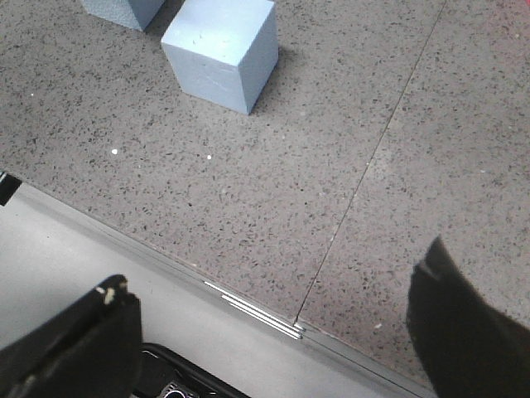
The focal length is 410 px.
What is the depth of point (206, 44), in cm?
27.2
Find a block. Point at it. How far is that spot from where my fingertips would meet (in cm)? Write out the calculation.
Where the fingertips would meet: pixel (272, 301), depth ~ 11.7 cm
Block: pixel (219, 43), depth ~ 27.1 cm
Forward = object depth - fingertip depth = 27.1 - 11.7 = 15.4 cm
Right of the fingertips ~ -3.1 cm
Down from the fingertips ~ -12.8 cm
Straight-line distance = sqrt(forward**2 + right**2 + down**2) = sqrt(15.4**2 + (-3.1)**2 + (-12.8)**2) = 20.3 cm
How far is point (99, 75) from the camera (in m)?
0.342
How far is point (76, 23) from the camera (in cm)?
36.6
